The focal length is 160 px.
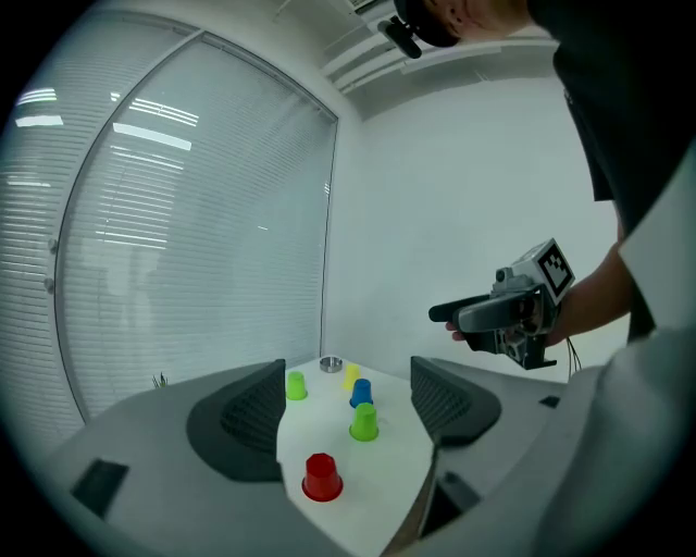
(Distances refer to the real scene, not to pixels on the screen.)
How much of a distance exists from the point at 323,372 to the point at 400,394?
1.037 ft

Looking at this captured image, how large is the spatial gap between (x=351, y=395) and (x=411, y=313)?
38.9 cm

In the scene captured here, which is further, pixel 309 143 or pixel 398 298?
pixel 309 143

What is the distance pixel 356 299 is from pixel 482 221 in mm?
662

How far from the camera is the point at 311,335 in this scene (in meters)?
0.84

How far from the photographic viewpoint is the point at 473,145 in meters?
0.55

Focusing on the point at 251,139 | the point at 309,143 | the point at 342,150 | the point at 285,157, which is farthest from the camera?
the point at 342,150

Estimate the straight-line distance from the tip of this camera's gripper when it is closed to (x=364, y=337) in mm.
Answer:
681

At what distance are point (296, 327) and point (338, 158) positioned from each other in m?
1.08

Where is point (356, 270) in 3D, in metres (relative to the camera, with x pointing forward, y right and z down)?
(0.808, 0.041, -0.041)

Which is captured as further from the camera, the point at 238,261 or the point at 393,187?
the point at 393,187

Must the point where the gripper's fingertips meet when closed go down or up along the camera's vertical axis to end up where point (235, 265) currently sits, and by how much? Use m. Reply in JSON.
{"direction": "up", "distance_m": 0.100}

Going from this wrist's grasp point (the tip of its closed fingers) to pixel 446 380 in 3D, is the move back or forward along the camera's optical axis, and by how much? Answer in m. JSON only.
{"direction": "back", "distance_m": 0.055}

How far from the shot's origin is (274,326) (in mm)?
669

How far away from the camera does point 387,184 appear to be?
0.77 metres

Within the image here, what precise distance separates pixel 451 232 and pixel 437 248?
9.3cm

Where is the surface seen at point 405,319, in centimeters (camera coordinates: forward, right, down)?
(65.8, 24.0, 17.1)

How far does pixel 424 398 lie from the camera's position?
7.0cm

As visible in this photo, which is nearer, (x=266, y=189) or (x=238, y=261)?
(x=238, y=261)

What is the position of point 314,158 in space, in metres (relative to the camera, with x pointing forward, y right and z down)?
(0.816, -0.191, -0.698)

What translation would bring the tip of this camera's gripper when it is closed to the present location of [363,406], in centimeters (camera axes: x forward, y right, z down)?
(21.6, 2.9, 24.6)

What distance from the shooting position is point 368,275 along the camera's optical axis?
2.522 feet

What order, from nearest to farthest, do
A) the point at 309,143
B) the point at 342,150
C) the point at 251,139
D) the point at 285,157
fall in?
the point at 251,139
the point at 285,157
the point at 309,143
the point at 342,150

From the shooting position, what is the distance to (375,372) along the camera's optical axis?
2.073 ft

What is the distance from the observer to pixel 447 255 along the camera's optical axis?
607mm

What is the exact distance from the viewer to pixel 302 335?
2.600 ft

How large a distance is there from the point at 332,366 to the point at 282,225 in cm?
65.6
